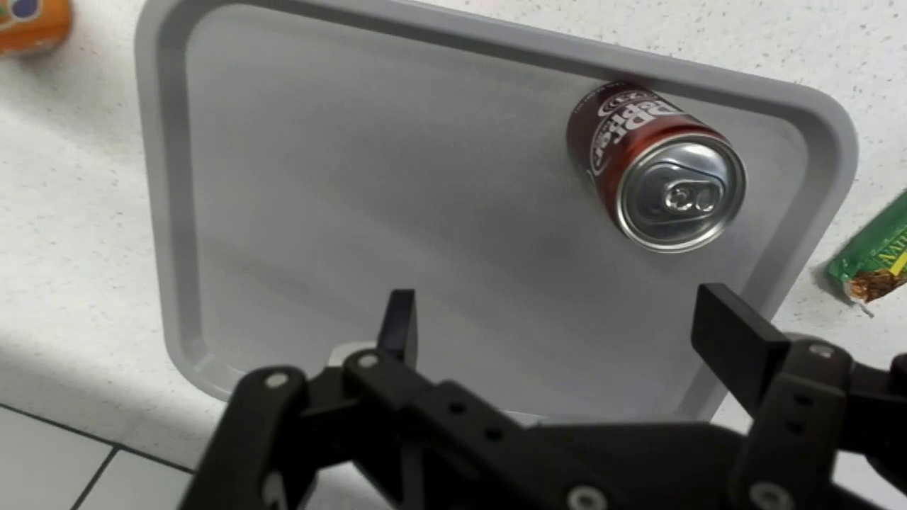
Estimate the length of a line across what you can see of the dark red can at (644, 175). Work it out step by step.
Physical span ≈ 5.4 cm
Edges: (613, 223), (686, 114)
Span in the image = √((686 − 613)² + (223 − 114)²) = 131 px
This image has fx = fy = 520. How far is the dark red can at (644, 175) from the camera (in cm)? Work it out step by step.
Distance from the camera = focal length × physical span ÷ span in the image = 520 × 5.4 ÷ 131 = 21.4 cm
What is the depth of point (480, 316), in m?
0.374
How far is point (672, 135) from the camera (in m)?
0.205
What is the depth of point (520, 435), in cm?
8.2
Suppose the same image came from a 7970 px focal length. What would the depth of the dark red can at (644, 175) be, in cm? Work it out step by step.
Distance from the camera = focal length × physical span ÷ span in the image = 7970 × 5.4 ÷ 131 = 328.5 cm
